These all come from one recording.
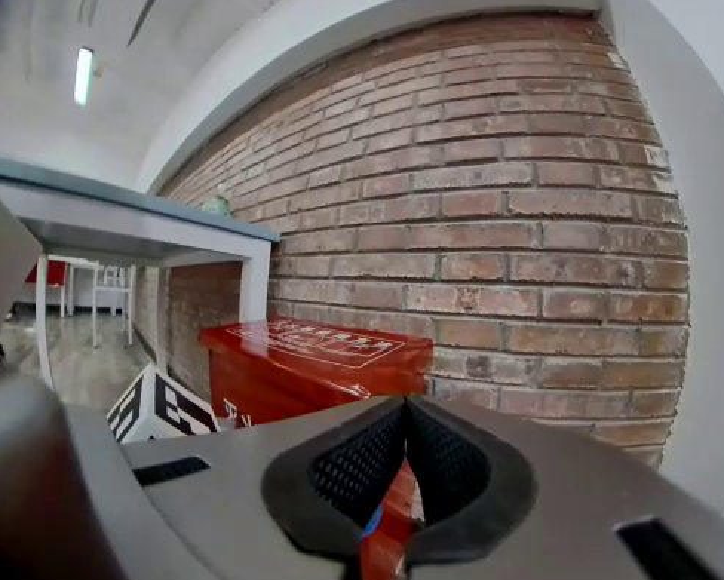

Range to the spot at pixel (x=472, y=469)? 2.3 in.
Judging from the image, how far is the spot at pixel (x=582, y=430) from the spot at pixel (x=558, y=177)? 18.0 in.
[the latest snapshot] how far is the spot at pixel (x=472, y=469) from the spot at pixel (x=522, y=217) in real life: 15.6 in.
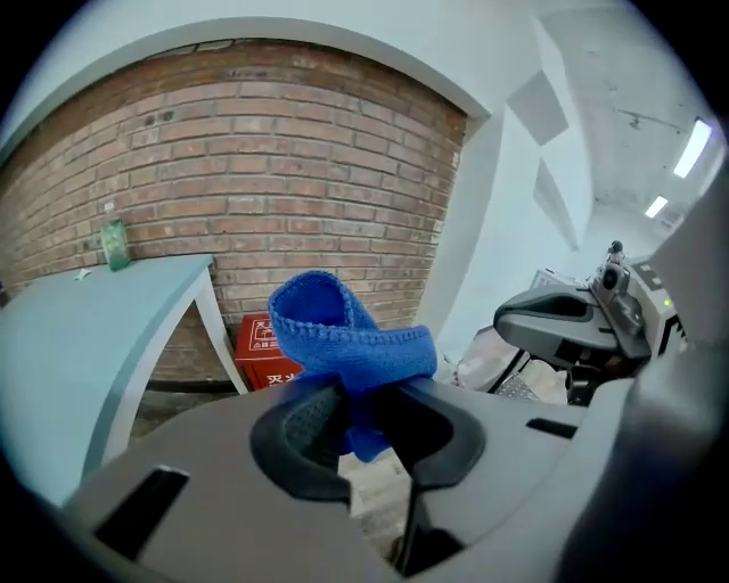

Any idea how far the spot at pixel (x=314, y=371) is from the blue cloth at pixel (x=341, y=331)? 1.0 in.
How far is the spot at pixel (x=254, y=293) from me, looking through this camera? 22.1 in.
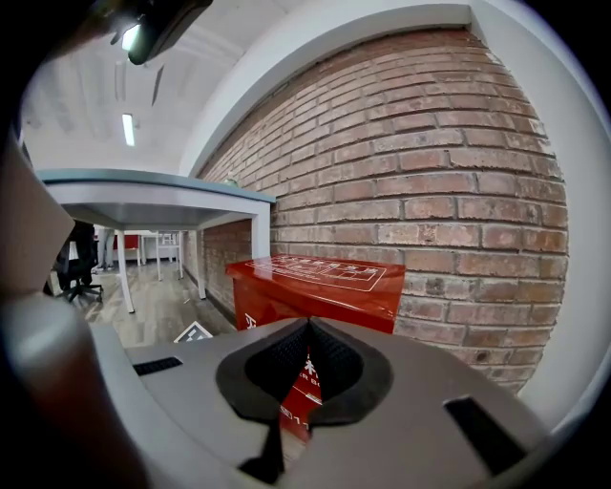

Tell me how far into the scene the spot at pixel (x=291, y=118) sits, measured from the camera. 20.2 in.
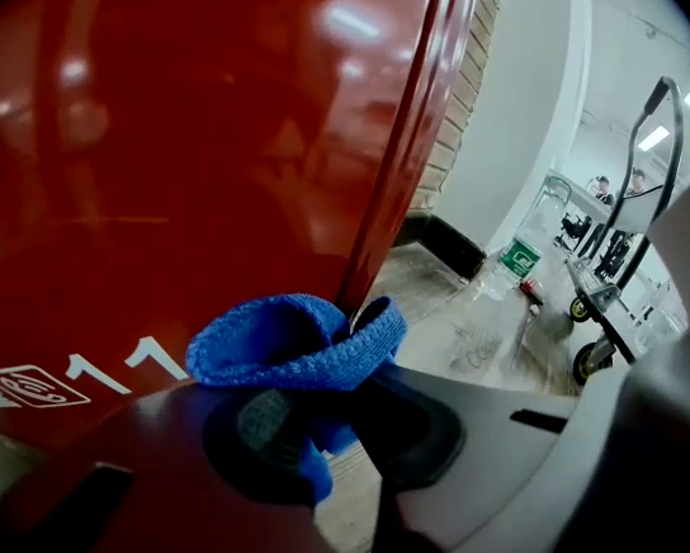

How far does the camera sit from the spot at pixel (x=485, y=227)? 17.1 in.
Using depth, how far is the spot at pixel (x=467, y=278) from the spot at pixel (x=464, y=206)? 7.7 in.
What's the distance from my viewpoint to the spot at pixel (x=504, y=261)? 16.5 in.
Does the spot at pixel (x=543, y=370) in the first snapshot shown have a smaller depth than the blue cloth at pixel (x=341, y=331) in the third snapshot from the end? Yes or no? No.
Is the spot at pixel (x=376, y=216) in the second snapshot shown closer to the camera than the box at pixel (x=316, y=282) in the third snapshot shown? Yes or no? No.
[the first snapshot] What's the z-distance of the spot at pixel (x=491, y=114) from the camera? 13.5 in.
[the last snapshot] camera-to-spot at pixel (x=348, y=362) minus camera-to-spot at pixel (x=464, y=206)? -15.2 in.
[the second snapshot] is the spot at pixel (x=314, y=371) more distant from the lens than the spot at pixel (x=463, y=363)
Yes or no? No.
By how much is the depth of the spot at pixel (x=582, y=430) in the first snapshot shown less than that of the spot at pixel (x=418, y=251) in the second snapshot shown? 20.6 in.
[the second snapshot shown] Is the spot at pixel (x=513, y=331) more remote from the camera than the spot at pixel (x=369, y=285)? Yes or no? No.
